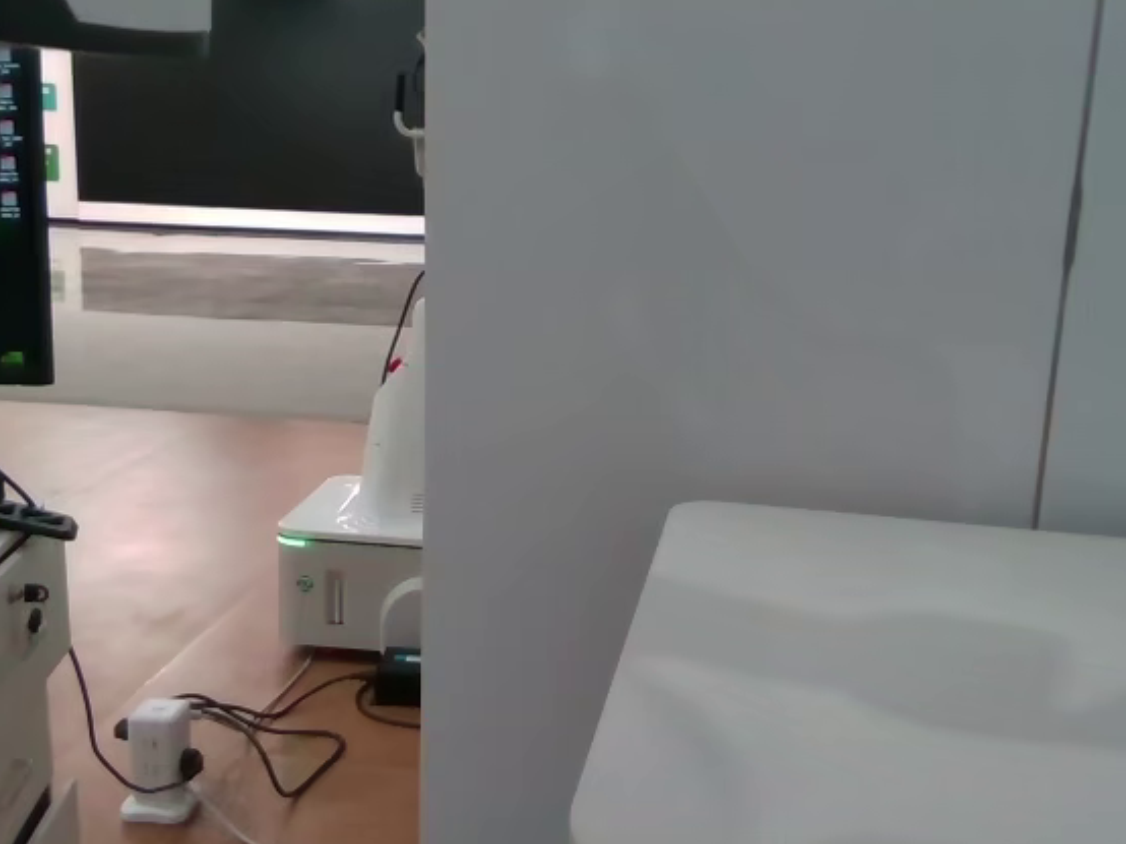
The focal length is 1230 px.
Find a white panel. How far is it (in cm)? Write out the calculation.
Position in the image: (744, 184)
Edges: (431, 366), (1049, 369)
Apparent size = sqrt((1049 - 431)**2 + (369 - 366)**2) = 618 px
Real size ~ 38.3 cm
Distance from the camera = focal length * real size / apparent size = 1230 * 38.3 / 618 = 76.2 cm
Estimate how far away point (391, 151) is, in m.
6.208
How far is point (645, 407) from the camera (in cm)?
78.9
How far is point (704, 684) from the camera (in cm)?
51.3
